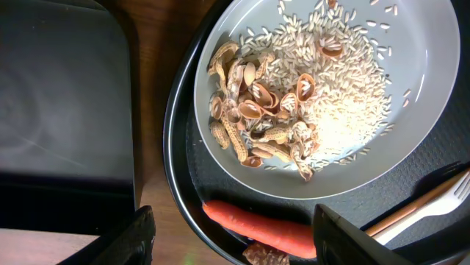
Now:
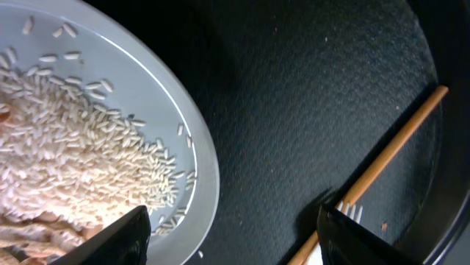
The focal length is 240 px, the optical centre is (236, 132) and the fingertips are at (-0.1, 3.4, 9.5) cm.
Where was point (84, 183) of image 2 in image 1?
[348, 111]
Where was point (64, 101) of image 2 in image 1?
[364, 53]
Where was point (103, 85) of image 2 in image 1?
[387, 50]
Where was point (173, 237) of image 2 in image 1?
[348, 168]
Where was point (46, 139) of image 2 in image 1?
[349, 74]
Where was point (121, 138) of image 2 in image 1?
[376, 87]
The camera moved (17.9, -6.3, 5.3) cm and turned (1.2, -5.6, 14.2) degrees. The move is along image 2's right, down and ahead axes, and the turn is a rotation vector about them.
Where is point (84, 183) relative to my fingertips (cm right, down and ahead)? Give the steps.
In image 1: (348, 111)
Lens distortion: small
Corrected for the turn = (348, 111) rotated by (-1.2, 5.6, -14.2) degrees = (369, 84)
Parallax in x = 369 − 84 = 285 px
Pixels from centre = 369 − 236 = 133 px
Depth = (focal length × move right − pixels from centre × move ahead) ÷ parallax = (240 × 17.9 − 133 × 5.3) ÷ 285 = (4296 − 704.9) ÷ 285 = 3591.1 ÷ 285 = 12.6 cm
Right of the camera = (x − centre x) × depth ÷ focal length = (84 − 236) × 12.6 ÷ 240 = -8.0 cm
Down from the camera = (y − centre y) × depth ÷ focal length = (183 − 132) × 12.6 ÷ 240 = 2.7 cm
From the fingertips = (right, down, depth) − fingertips = (-8.0, 2.7, 12.6) − (-0.1, 3.4, 9.5) = (-7.9, -0.7, 3.1) cm
Is that point where the fingertips would close? no
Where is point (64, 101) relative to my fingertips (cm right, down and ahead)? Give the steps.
In image 1: (364, 53)
Lens distortion: small
Corrected for the turn = (364, 53) rotated by (-1.2, 5.6, -14.2) degrees = (370, 21)
Parallax in x = 370 − 64 = 306 px
Pixels from centre = 370 − 236 = 134 px
Depth = (focal length × move right − pixels from centre × move ahead) ÷ parallax = (240 × 17.9 − 134 × 5.3) ÷ 306 = (4296 − 710.2) ÷ 306 = 3585.8 ÷ 306 = 11.7 cm
Right of the camera = (x − centre x) × depth ÷ focal length = (64 − 236) × 11.7 ÷ 240 = -8.4 cm
Down from the camera = (y − centre y) × depth ÷ focal length = (101 − 132) × 11.7 ÷ 240 = -1.5 cm
From the fingertips = (right, down, depth) − fingertips = (-8.4, -1.5, 11.7) − (-0.1, 3.4, 9.5) = (-8.3, -4.9, 2.2) cm
Is that point where the fingertips would close? no
